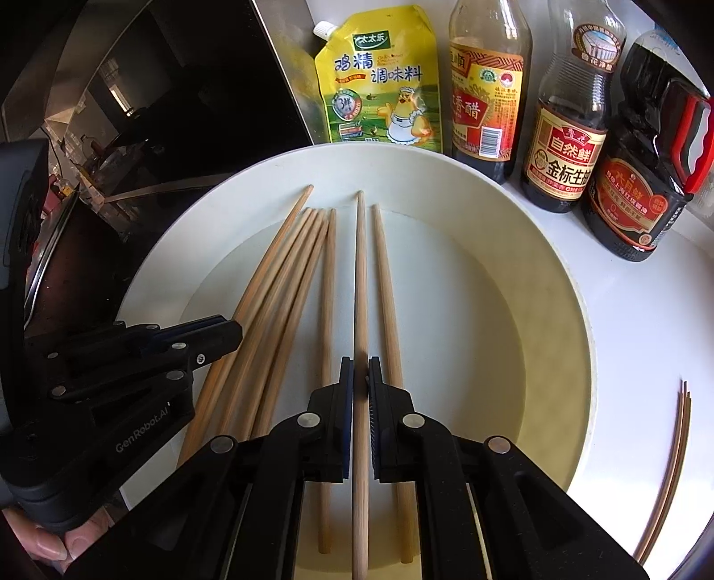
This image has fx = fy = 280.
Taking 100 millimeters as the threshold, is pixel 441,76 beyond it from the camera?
yes

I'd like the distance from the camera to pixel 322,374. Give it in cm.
15.5 centimeters

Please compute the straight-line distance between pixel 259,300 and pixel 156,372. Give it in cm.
9.7 centimeters

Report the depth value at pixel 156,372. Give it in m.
0.083 meters

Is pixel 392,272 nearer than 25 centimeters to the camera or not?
yes

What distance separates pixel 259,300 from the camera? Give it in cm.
17.4 centimeters

